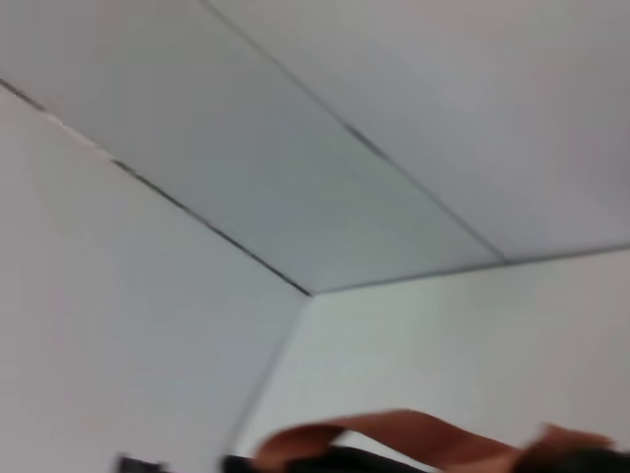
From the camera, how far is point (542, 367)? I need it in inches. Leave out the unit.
18.8
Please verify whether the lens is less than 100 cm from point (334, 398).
Yes
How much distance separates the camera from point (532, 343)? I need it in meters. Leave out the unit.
0.501
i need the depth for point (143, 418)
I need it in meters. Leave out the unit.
0.814
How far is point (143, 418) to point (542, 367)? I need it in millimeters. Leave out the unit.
555
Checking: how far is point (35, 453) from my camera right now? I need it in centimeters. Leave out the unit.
73.7
